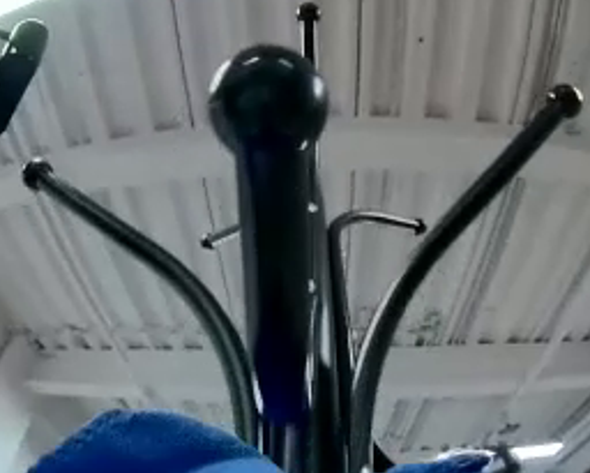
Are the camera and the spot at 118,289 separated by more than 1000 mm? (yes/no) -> yes
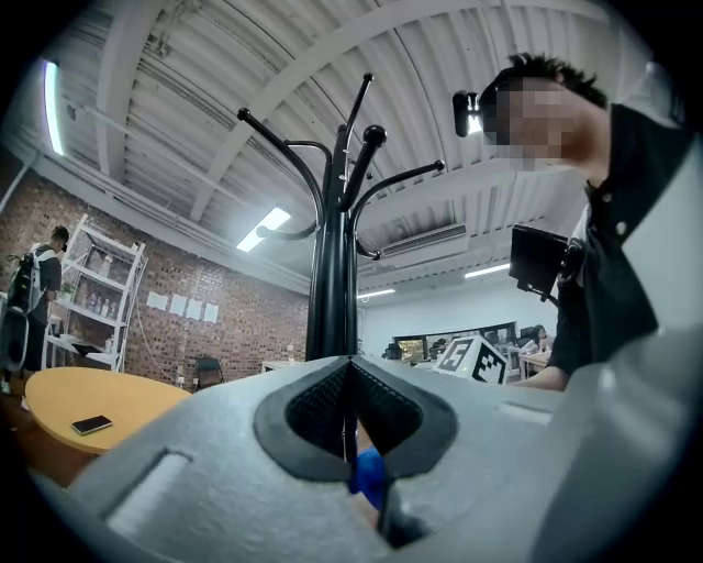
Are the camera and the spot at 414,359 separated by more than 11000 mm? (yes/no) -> no
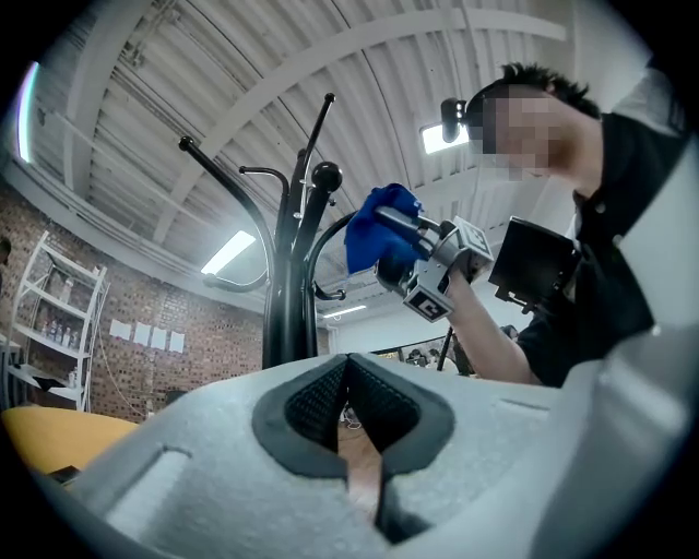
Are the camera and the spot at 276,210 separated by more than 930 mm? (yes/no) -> yes
